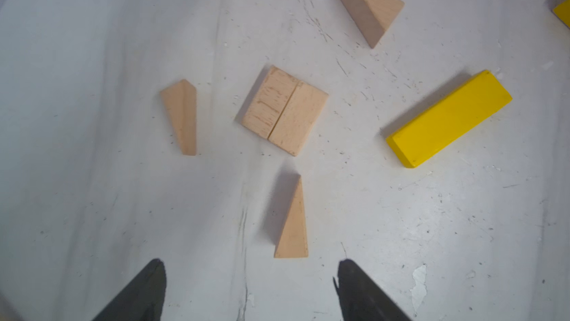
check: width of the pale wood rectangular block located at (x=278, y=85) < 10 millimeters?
No
